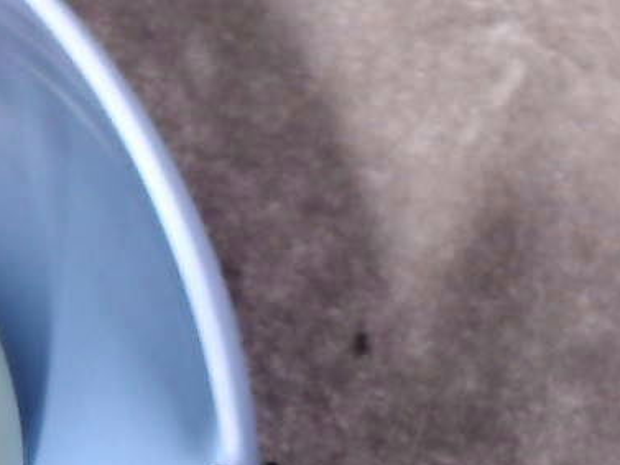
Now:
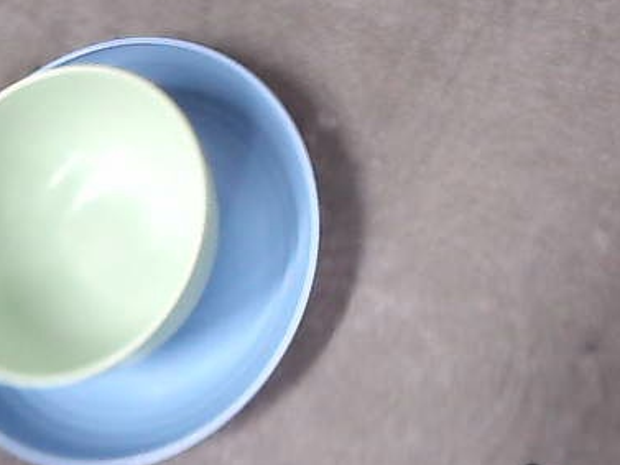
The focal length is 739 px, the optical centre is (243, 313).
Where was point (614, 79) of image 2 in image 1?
out of view
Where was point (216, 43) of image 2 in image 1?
out of view
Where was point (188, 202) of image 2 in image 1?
out of view
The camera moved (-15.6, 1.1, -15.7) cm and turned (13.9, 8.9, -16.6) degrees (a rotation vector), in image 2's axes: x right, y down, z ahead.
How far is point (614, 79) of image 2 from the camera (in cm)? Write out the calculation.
Same point in image 1: out of view, so can't triangulate
Estimated depth ≈ 29.4 cm
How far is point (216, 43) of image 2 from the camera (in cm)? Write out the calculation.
Same point in image 1: out of view, so can't triangulate
Estimated depth ≈ 36.1 cm
